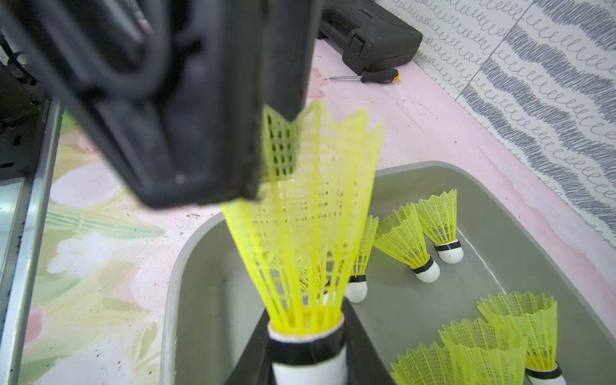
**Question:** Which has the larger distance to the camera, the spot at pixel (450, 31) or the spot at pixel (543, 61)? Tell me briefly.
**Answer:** Farther: the spot at pixel (450, 31)

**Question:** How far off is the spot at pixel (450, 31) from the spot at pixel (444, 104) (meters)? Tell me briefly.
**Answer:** The distance is about 0.172 m.

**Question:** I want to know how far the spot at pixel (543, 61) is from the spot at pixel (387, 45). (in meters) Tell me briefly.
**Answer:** Best guess: 0.269 m.

